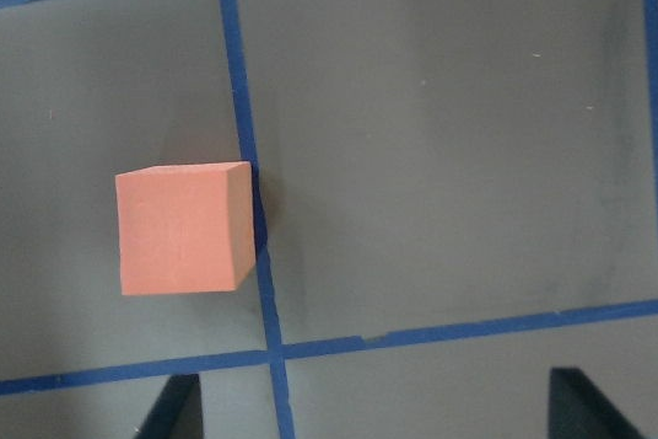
How far from the tips of my gripper is the orange block located at 185,214? 15.5 cm
